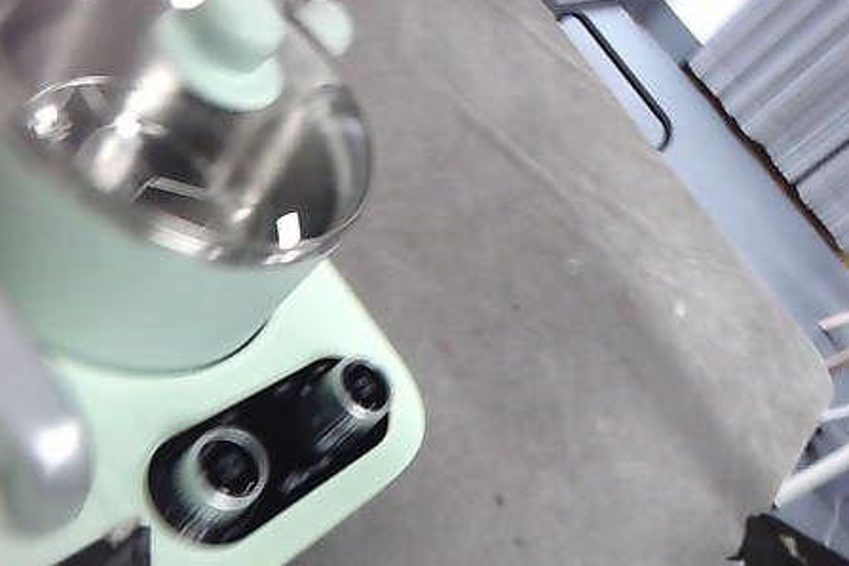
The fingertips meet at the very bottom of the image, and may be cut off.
the lid depth along approach from the fingertips = 22.9 cm
lateral gap from the fingertips to the lid = 10.0 cm to the left
the lid vertical misalignment, end effector frame = 4.2 cm up
